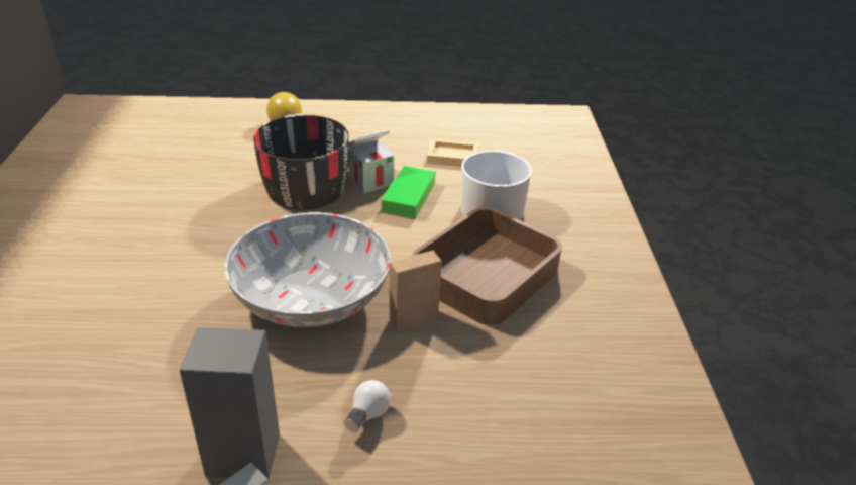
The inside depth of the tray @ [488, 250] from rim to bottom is 0.03 meters.
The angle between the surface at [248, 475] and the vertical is 90 degrees.
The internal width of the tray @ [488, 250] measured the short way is 0.12 meters.
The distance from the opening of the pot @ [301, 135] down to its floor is 0.08 meters.
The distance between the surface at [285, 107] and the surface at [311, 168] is 0.24 meters.
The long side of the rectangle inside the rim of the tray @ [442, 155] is 0.06 meters.
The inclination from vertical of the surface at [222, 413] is 0 degrees.
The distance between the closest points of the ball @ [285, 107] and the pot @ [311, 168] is 0.11 meters.
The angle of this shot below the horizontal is 36 degrees.
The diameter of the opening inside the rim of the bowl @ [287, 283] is 0.18 meters.
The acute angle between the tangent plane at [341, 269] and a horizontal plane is 33 degrees.
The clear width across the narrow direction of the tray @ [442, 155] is 0.04 meters.
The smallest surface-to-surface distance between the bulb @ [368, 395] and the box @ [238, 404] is 0.06 meters.
